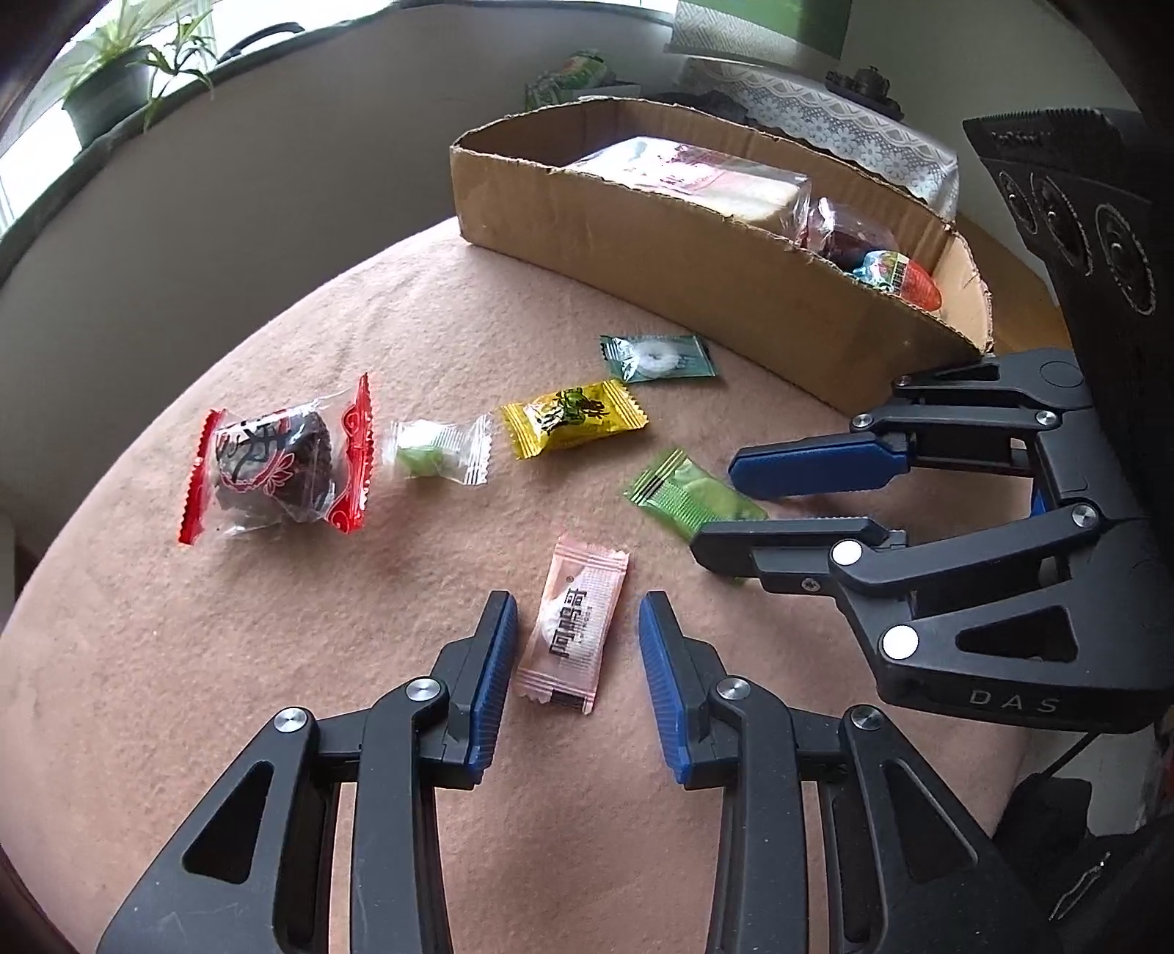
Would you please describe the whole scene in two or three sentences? Several small wrapped treats in different colours are spread out in front of an open cardboard box that holds more packaged items. Two black grippers with blue pads reach in, one from the bottom around a pink packet and one from the right near a green packet. A window and some greenery can be seen in the background.
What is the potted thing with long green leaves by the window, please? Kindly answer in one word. Plant
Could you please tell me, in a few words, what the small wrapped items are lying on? A table with a pinkish cloth
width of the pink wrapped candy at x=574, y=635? Around 0.8 inches across.
